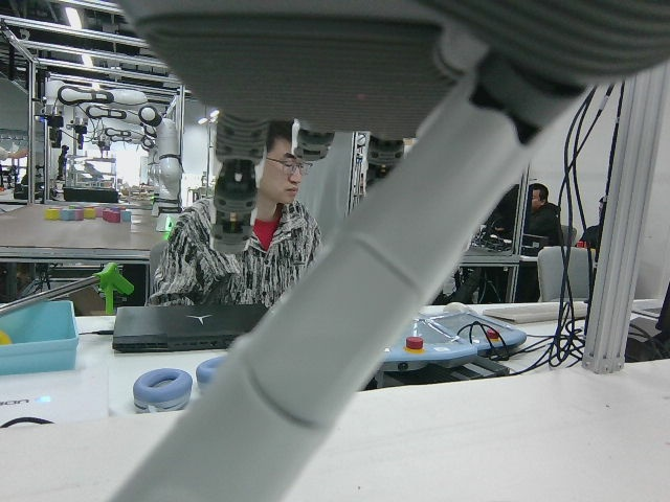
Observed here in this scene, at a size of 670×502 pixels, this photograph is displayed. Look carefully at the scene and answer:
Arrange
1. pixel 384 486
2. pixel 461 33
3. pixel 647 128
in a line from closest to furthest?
1. pixel 461 33
2. pixel 384 486
3. pixel 647 128

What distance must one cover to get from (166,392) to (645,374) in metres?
0.690

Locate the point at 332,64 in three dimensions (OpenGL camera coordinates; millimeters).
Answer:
(-1, 31, -81)

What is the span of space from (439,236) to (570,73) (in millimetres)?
28

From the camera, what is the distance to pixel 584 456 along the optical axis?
0.484 m

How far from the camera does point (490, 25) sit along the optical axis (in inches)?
2.46

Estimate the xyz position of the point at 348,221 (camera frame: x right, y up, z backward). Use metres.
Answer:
(0.002, 0.005, -0.079)

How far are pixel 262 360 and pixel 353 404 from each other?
0.502m

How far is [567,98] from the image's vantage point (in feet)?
0.229

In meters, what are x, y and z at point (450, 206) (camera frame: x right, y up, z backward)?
(0.017, 0.006, -0.072)

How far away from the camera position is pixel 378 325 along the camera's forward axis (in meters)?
0.075

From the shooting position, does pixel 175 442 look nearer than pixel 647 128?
Yes

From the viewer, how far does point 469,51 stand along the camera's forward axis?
7.1cm

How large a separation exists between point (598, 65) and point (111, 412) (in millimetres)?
601

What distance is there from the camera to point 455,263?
0.261 feet

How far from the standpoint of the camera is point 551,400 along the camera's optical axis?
0.616 metres

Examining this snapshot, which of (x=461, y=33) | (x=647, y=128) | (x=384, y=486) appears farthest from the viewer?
(x=647, y=128)

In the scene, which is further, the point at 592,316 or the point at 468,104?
the point at 592,316

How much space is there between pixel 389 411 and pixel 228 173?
0.430 metres

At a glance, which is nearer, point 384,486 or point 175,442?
point 175,442

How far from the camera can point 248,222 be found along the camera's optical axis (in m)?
0.205

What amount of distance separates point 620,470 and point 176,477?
521 millimetres

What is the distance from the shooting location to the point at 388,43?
7.7 cm
